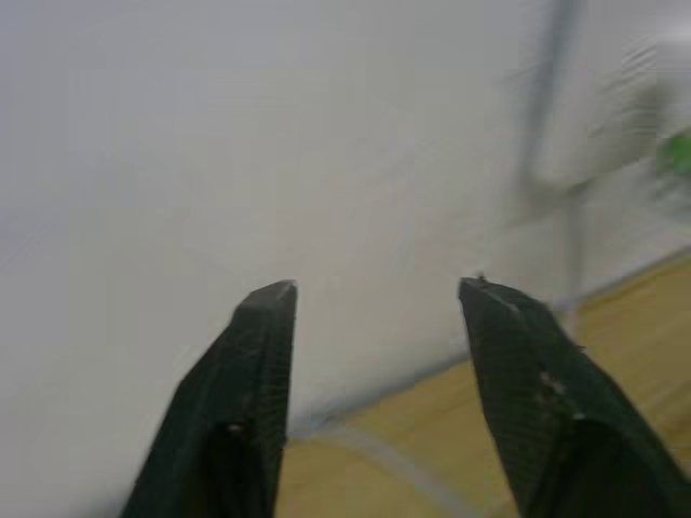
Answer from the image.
Input: How far away from the viewer does the spot at (505, 392) sit?
Output: Looks like 2.9 inches.
Input: How far away from the viewer does the spot at (389, 141) sit?
Output: Looks like 7.8 inches.
Input: How far away from the viewer does the spot at (493, 152) sit?
Output: Looks like 9.2 inches.
Input: How far away from the viewer does the spot at (499, 304) sit?
Output: Looks like 3.1 inches.
Input: How far away from the viewer does the spot at (369, 467) sit?
Output: Looks like 11.2 inches.
Input: How far away from the viewer does the spot at (139, 486) sit?
Output: Looks like 2.1 inches.
